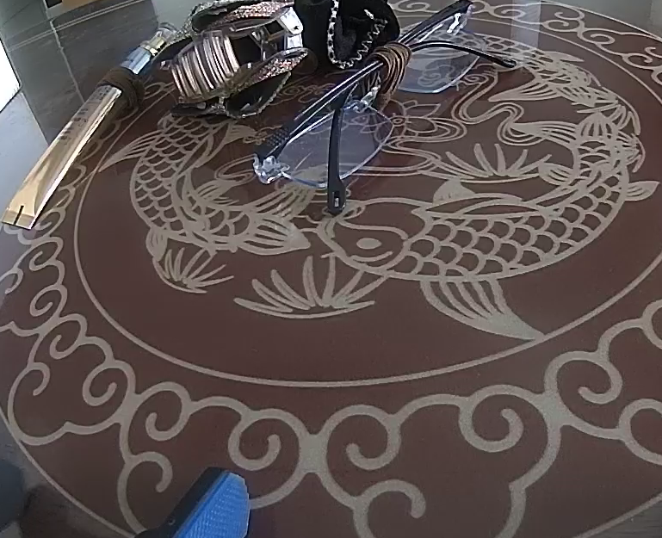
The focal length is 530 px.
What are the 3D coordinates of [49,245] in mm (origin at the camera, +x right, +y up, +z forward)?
(-124, 13, 207)

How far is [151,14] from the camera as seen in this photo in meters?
0.407

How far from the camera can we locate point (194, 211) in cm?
19.6

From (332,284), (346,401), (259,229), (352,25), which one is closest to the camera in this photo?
(346,401)

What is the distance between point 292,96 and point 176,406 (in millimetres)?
154

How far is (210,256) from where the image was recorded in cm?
17.7

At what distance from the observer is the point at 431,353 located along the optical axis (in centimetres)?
13.4

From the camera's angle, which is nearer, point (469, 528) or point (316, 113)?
point (469, 528)

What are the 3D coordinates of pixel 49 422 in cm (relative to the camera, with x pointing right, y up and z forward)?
(-9.2, -4.4, 14.7)

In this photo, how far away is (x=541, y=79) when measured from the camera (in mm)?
217

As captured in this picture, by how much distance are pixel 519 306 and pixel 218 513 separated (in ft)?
0.307

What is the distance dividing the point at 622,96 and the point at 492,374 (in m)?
0.154

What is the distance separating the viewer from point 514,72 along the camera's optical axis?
8.81 inches

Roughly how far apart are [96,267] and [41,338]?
0.111ft

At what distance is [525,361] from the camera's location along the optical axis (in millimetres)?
126

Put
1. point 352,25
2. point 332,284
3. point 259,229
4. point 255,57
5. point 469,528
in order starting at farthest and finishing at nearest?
1. point 352,25
2. point 255,57
3. point 259,229
4. point 332,284
5. point 469,528

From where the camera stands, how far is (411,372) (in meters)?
0.132

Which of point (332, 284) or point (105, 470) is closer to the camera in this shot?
point (105, 470)

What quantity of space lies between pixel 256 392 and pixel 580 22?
0.866 ft

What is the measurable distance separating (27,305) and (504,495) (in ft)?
0.599

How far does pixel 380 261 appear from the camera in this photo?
0.159 meters

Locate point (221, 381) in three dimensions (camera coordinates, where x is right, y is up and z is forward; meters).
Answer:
(-0.031, -0.030, 0.143)

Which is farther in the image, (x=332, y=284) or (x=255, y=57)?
(x=255, y=57)
